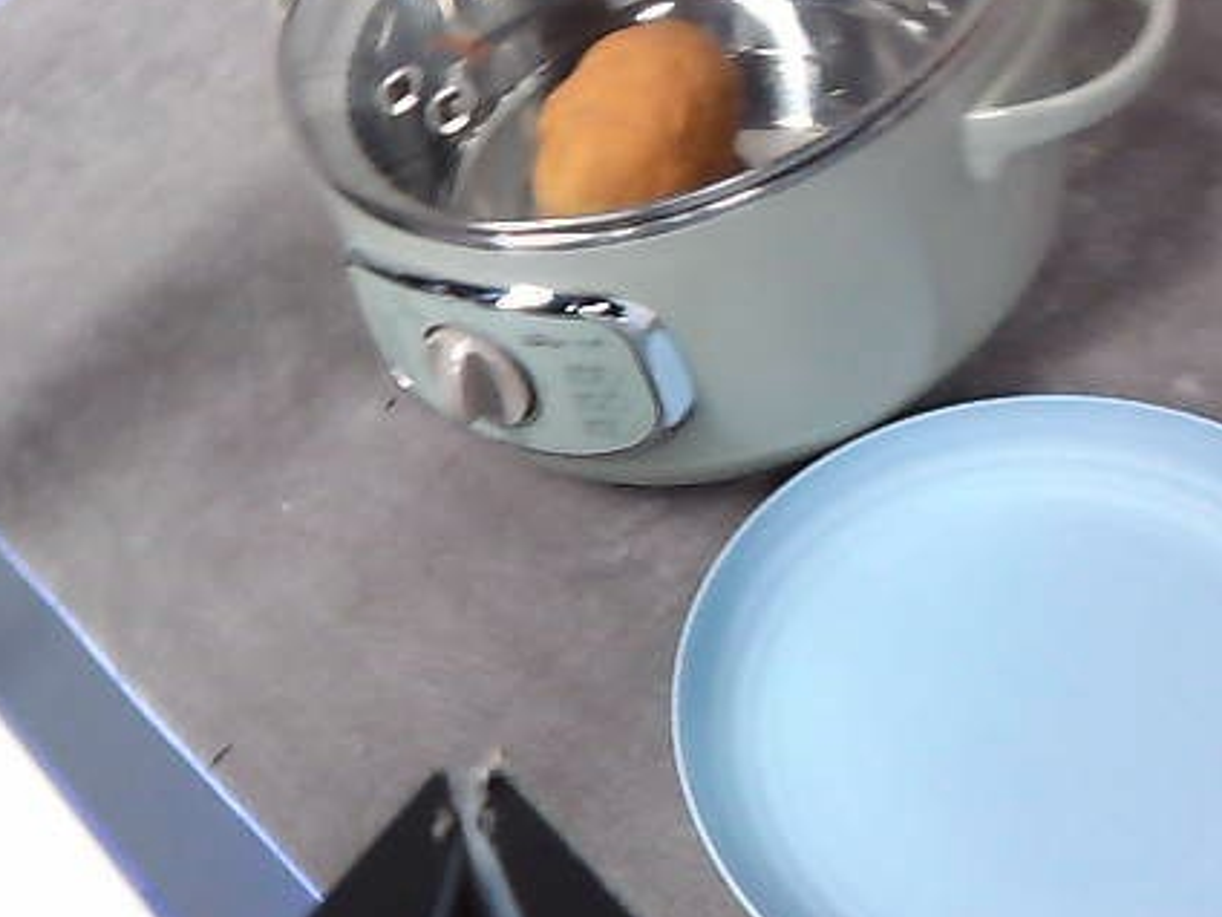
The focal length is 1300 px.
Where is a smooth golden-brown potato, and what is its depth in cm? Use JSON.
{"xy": [638, 128], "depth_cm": 40.9}
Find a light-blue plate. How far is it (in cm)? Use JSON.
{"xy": [1024, 667], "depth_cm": 38.1}
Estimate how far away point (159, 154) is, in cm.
68.2
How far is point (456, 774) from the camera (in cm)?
42.9
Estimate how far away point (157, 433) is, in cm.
56.7
